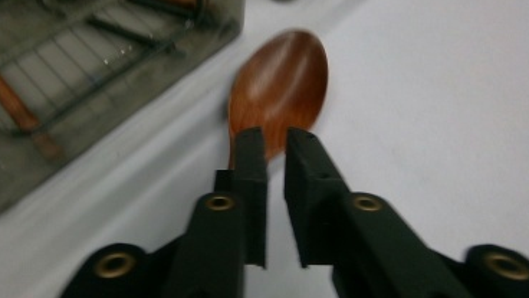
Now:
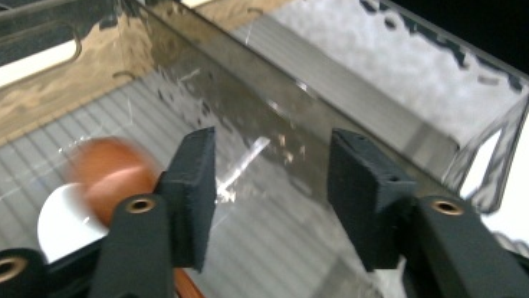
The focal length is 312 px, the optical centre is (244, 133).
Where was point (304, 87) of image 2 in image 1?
out of view
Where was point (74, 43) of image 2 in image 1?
out of view
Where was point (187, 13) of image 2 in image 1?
out of view
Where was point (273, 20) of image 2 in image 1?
out of view
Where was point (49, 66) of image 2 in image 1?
out of view
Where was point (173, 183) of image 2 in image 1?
on the gripper
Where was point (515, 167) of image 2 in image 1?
out of view
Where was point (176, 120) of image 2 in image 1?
out of view
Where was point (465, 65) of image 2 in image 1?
out of view
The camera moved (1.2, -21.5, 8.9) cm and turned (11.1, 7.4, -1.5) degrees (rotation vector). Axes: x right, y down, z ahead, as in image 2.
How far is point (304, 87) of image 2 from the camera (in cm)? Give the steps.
Match in image 1: out of view, so can't triangulate
Estimated depth ≈ 17.4 cm
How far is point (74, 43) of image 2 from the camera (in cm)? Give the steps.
Match in image 1: out of view, so can't triangulate
Estimated depth ≈ 21.5 cm
